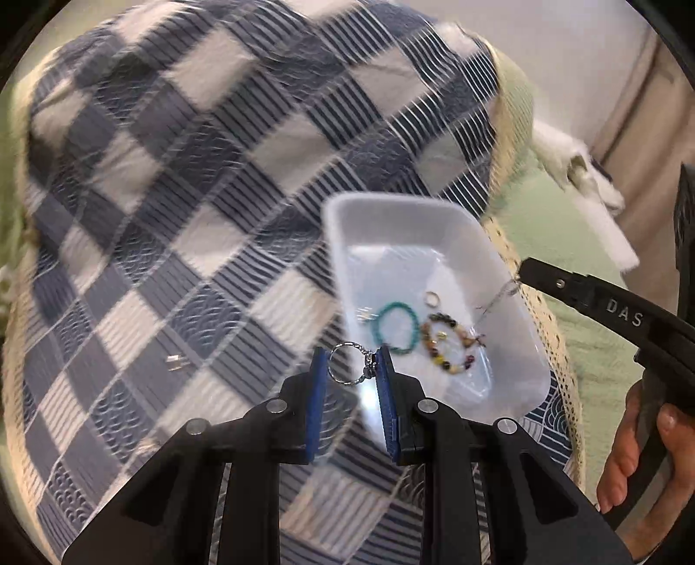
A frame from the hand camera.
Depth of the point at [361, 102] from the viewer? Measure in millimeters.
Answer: That's 251 millimeters.
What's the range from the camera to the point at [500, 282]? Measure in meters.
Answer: 0.282 meters or so.
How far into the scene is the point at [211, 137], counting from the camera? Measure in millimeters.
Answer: It's about 224 millimeters away.
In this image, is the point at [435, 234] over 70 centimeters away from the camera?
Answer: no
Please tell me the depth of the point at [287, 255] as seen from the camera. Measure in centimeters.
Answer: It's 31.9 centimeters away.
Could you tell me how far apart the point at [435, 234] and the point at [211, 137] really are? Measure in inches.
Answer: 12.3 inches or so.
